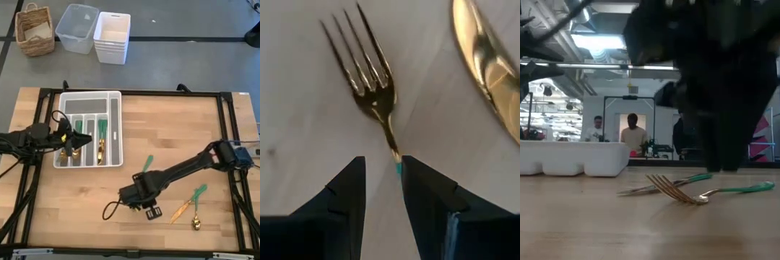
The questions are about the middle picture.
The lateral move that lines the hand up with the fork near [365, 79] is 8mm left.
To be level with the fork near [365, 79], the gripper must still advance 23mm.
